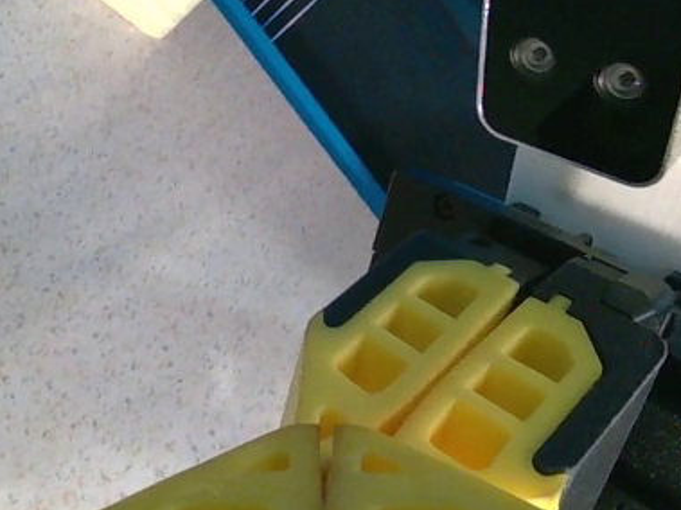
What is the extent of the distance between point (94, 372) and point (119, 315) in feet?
0.143

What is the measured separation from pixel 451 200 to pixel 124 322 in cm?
29.3

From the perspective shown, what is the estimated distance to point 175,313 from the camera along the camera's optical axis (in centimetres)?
44.5

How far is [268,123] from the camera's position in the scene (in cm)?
65.8

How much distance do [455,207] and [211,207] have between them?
381 millimetres

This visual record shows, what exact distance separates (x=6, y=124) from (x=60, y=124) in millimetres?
41

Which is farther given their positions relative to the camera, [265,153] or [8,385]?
[265,153]

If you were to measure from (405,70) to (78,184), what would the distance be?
15.81 inches

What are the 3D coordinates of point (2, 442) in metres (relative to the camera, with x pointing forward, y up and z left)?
(0.323, -0.087, 0.157)

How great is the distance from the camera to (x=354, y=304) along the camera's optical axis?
135 mm

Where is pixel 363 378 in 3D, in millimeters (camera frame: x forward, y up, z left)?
(127, -22, -4)

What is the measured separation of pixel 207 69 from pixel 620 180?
1.763 feet

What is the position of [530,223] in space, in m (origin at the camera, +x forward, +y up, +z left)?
(0.162, 0.007, -0.044)

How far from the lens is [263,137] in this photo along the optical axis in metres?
0.636

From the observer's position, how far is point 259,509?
0.235 feet

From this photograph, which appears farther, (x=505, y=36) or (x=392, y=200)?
(x=392, y=200)

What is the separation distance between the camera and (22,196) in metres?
0.399

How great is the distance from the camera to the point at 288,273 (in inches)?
21.97

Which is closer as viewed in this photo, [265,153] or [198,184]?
[198,184]

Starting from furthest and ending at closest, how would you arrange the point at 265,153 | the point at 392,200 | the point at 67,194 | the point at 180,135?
the point at 265,153
the point at 180,135
the point at 67,194
the point at 392,200

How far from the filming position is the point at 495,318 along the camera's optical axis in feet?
0.442

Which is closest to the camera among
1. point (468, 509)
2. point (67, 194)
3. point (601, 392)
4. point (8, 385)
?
point (468, 509)

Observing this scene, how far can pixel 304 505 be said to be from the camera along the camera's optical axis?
0.071 meters
